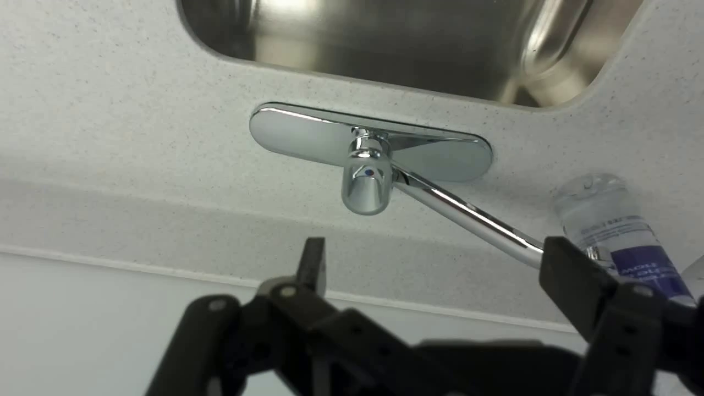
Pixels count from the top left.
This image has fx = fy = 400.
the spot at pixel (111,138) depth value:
45.3 centimetres.
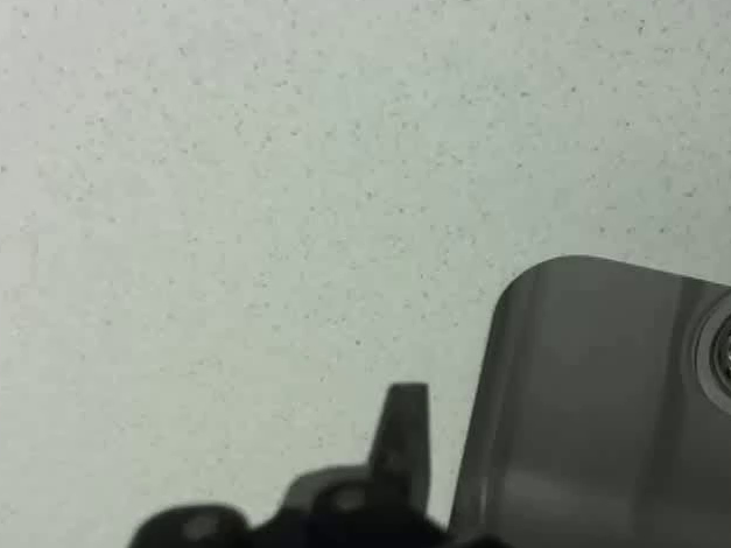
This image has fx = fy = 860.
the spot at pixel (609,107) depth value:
36.8 centimetres.
